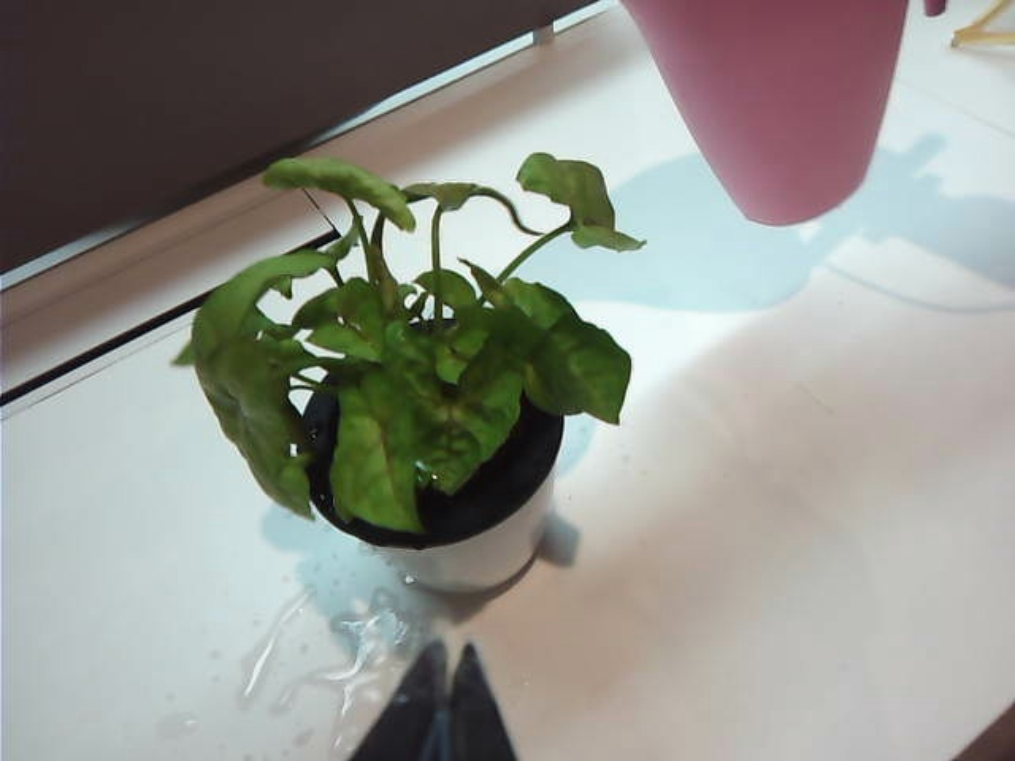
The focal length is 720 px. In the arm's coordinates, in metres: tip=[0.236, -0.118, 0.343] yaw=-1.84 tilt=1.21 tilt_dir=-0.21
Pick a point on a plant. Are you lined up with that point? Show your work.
Plant: at (430, 382)
Where the gripper would land if it went straight down: below the image
Offset right in the image ~ -0.044 m
Offset up in the image ~ 0.144 m
Image right, in the arm's axes = (cos(yaw), sin(yaw)) = (cos(-1.84), sin(-1.84)) = (-0.266, -0.964)
Image up, in the arm's axes = (-sin(yaw), cos(yaw)) = (0.964, -0.266)
Move = offset right * image right + offset up * image up = -0.044 * (-0.266, -0.964) + 0.144 * (0.964, -0.266) = (0.151, 0.004) m
Target = tip + move = (0.236, -0.118) + (0.151, 0.004) = (0.387, -0.114) m
Length of the move = sqrt(0.151**2 + 0.004**2) = 0.151 m
Lined up (within 0.02 m)? 0.151 >= 0.02, so no
